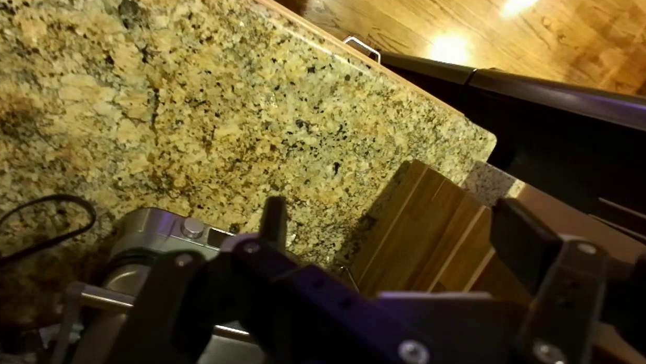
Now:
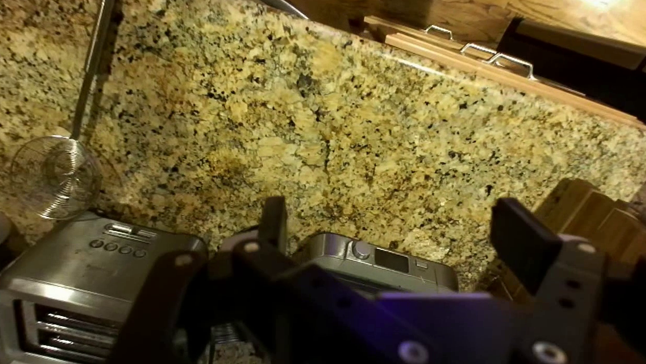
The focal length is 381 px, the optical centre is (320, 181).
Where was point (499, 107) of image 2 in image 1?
[347, 76]
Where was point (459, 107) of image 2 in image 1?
[307, 70]
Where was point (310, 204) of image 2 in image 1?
[131, 170]
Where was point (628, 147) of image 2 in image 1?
[457, 134]
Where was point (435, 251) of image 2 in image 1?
hidden
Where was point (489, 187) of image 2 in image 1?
[336, 165]
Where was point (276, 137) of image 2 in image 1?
[87, 76]
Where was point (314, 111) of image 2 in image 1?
[140, 48]
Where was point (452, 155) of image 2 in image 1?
[299, 124]
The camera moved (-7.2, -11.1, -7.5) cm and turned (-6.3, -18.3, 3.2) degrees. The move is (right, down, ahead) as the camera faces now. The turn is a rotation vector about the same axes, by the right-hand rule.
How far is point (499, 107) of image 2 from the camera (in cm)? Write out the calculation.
Match in image 1: (347, 76)
Lens distortion: small
Without the rotation = (347, 76) rotated by (6.3, 18.3, -3.2) degrees = (472, 14)
Parallax in y = 14 - 107 = -93 px
Pixels from centre = 14 - 181 = -167 px
Depth = (focal length * move down - pixels from centre * move ahead) / parallax = (381 * (-11.1) - (-167) * (-7.5)) / (-93) = (-4229.1 - 1252.5) / (-93) = -5481.6 / (-93) = 58.9 cm
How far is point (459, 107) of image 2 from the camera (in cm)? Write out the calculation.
Match in image 1: (307, 70)
Lens distortion: small
Without the rotation = (307, 70) rotated by (6.3, 18.3, -3.2) degrees = (426, 14)
Parallax in y = 14 - 107 = -93 px
Pixels from centre = 14 - 181 = -167 px
Depth = (focal length * move down - pixels from centre * move ahead) / parallax = (381 * (-11.1) - (-167) * (-7.5)) / (-93) = (-4229.1 - 1252.5) / (-93) = -5481.6 / (-93) = 58.9 cm
